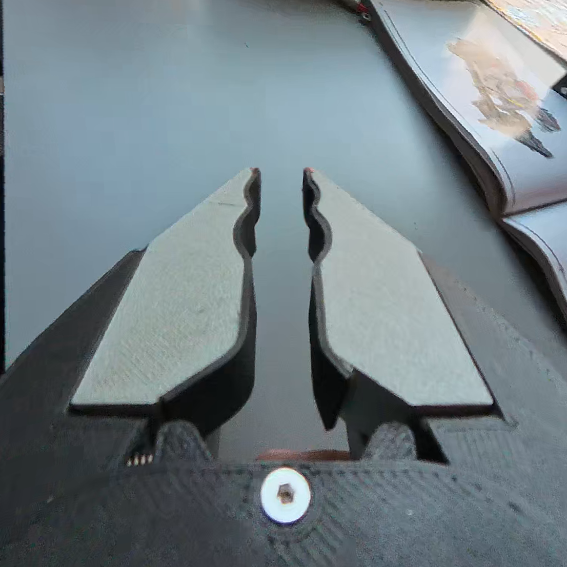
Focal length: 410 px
[INFO] camera range to point 163,485: 0.056 m
[INFO] z offset point 534,288 from point 50,193: 0.059 m
[INFO] nearer of point 283,433 and point 177,398: point 177,398
[INFO] depth at point 523,290: 0.224 m
